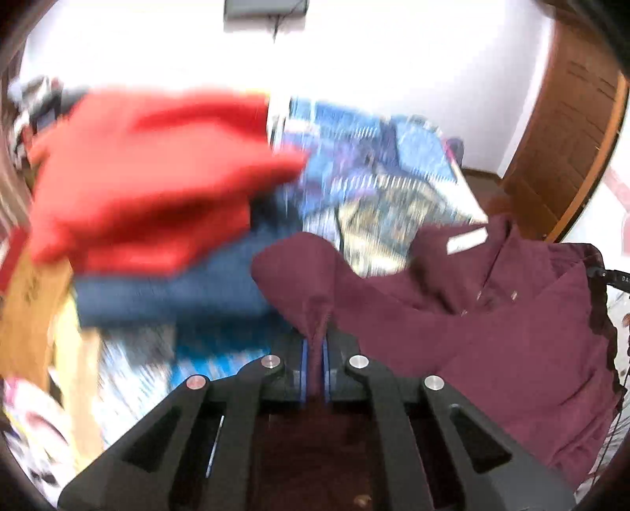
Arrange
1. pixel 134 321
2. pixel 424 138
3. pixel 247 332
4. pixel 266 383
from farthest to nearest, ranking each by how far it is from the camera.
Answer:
pixel 424 138, pixel 247 332, pixel 134 321, pixel 266 383

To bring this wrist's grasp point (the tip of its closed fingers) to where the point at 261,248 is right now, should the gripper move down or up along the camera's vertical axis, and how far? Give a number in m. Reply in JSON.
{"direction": "up", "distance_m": 0.040}

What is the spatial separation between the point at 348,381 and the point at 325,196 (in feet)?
1.09

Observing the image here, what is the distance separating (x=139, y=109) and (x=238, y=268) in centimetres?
19.2

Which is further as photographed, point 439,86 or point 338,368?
point 439,86

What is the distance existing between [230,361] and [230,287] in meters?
0.12

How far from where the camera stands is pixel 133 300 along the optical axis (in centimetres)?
15.0

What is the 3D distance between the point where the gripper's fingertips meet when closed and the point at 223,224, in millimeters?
113

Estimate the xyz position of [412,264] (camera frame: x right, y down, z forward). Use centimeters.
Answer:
(11.9, 1.2, 27.9)

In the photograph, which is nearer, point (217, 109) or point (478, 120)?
point (217, 109)

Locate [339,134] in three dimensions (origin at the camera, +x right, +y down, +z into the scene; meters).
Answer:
(0.059, -0.298, 0.547)

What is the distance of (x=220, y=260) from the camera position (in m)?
0.20

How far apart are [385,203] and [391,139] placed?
34.7 centimetres

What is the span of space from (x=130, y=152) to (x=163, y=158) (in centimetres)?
3.8

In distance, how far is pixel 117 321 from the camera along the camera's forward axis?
0.14 m

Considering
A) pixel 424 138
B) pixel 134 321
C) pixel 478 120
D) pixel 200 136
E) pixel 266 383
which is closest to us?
pixel 266 383

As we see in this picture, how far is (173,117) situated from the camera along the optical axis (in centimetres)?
17.3

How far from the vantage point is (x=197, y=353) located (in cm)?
25.5

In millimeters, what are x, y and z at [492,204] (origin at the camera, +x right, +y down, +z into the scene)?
(1364, -385, 1473)

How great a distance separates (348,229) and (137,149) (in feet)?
0.91

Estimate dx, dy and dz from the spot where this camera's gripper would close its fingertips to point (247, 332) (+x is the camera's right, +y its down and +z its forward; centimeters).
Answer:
(-8.5, 6.3, 15.5)

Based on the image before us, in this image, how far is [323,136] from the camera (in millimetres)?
519

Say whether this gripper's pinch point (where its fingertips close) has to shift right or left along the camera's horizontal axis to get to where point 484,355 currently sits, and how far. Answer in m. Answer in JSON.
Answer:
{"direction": "right", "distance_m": 0.157}

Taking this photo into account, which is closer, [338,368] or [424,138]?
[338,368]

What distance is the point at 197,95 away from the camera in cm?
18.3

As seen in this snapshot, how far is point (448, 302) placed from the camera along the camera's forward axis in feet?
0.79

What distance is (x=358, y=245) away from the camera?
32.5 centimetres
